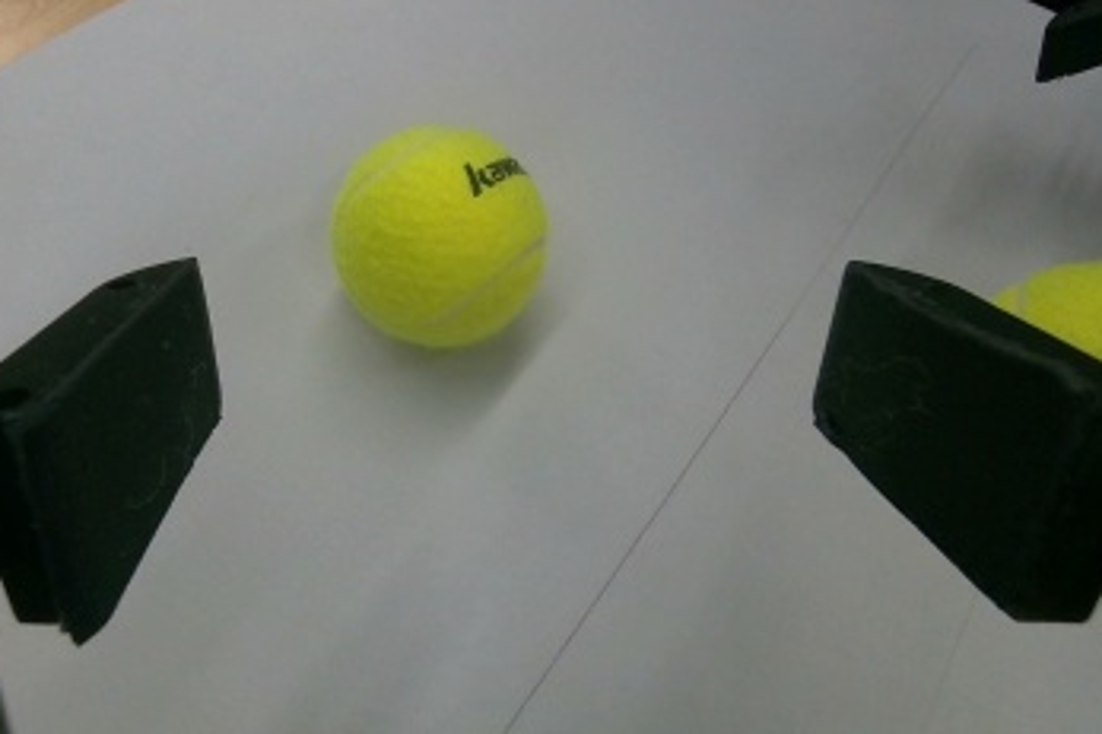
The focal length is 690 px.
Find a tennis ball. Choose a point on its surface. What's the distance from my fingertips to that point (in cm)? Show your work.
Where the fingertips would meet: pixel (503, 322), depth ≈ 10.8 cm
Tennis ball: pixel (436, 211), depth ≈ 18.2 cm
Forward = object depth - fingertip depth = 18.2 - 10.8 = 7.4 cm
Right of the fingertips ≈ -1.4 cm
Down from the fingertips ≈ -3.3 cm
Total distance = √(forward² + right² + down²) = √(7.4² + (-1.4)² + (-3.3)²) = 8.2 cm
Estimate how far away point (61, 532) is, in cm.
6.6
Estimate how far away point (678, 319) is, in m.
0.247
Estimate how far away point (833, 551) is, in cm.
21.3
